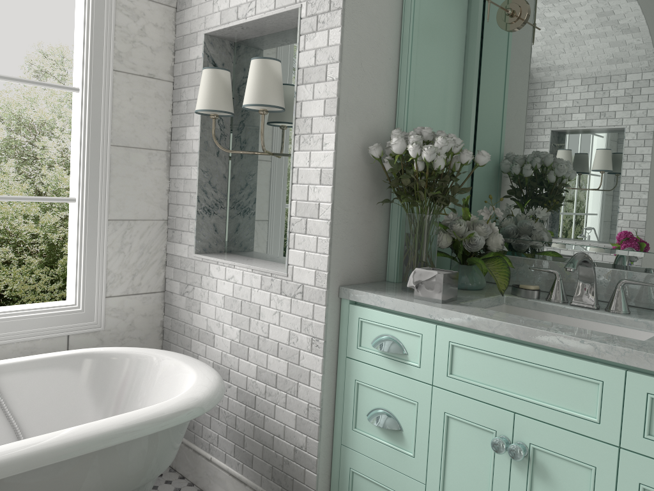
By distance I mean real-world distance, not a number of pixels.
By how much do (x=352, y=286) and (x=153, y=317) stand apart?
1299mm

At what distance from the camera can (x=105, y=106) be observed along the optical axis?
2.74m

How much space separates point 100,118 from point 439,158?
166cm

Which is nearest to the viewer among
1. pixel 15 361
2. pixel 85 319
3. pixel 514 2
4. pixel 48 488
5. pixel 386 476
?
pixel 48 488

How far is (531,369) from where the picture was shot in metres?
1.70

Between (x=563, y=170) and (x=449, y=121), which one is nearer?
(x=563, y=170)

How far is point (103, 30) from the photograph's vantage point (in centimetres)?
270

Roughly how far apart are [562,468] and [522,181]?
123 centimetres

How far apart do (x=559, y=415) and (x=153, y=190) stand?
2.18 meters

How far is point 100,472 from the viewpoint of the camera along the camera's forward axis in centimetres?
178

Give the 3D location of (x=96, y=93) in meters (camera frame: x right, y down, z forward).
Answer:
(-1.10, -0.61, 2.70)

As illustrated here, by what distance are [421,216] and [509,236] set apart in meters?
0.58

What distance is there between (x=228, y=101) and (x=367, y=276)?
1.03 meters

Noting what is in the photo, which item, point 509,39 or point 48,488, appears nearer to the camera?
point 48,488

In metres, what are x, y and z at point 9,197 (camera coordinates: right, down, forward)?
(-1.40, -0.11, 2.50)

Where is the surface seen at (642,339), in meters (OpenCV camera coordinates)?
(1.07, 0.40, 1.93)

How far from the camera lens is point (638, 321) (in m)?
1.93

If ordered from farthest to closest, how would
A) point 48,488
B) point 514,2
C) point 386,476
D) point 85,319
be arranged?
point 85,319
point 514,2
point 386,476
point 48,488

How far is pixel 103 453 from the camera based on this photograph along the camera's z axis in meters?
1.76

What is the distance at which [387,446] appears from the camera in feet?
6.82

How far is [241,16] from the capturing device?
8.44ft

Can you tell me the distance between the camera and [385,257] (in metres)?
2.44
